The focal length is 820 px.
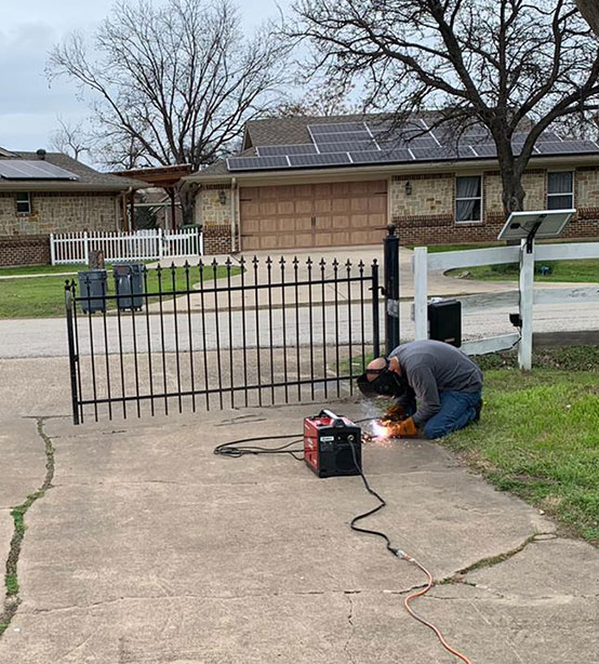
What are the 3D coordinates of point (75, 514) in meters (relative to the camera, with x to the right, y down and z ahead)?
(-1.43, 1.16, 5.27)

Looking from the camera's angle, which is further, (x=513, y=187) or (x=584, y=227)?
(x=584, y=227)

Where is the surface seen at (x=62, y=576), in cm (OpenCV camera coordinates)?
(-123, 126, 425)

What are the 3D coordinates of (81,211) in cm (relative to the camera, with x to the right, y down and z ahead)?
(-857, -474, 3241)

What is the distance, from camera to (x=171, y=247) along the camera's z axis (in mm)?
30266

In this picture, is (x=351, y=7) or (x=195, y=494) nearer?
(x=195, y=494)

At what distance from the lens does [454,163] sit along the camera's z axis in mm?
29547

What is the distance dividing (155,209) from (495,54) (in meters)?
37.0

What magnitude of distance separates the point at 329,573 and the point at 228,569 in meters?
0.53

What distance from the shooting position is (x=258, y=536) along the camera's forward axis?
4.77 metres

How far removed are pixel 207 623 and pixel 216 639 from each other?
0.17m

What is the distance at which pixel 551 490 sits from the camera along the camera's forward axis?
17.5 ft

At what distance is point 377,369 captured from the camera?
6.73 meters

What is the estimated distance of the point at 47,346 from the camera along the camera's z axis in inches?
492

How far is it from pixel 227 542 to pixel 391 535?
945mm

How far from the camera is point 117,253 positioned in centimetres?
3009

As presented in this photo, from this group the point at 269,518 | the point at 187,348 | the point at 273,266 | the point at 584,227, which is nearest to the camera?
the point at 269,518

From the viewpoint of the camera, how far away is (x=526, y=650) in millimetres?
3406

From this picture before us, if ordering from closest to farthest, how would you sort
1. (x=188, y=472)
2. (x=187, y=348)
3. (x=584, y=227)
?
(x=188, y=472), (x=187, y=348), (x=584, y=227)

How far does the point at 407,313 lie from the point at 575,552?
10951 millimetres

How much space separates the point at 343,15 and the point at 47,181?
15.0 m

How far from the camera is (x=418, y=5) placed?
19.8m

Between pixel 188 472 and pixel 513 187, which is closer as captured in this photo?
pixel 188 472
